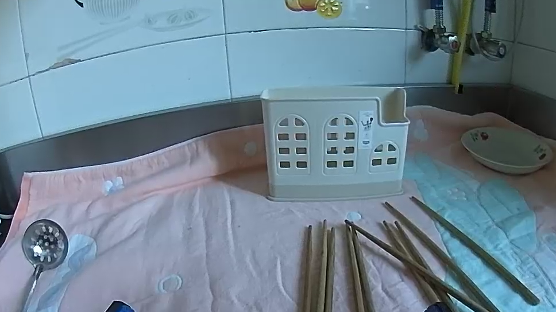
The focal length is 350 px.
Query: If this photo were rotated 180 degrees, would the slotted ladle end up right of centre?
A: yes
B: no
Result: A: yes
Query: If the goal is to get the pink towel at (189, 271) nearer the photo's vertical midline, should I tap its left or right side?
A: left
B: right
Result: A: left
